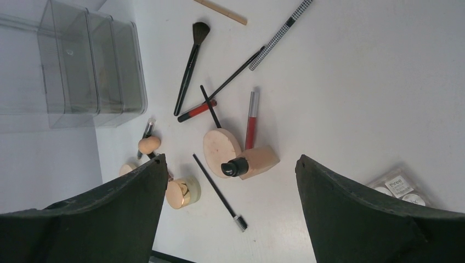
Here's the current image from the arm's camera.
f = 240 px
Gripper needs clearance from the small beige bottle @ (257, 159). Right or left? left
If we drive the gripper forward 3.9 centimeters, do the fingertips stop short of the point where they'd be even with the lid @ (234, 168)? yes
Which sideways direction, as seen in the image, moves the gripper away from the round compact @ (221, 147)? right
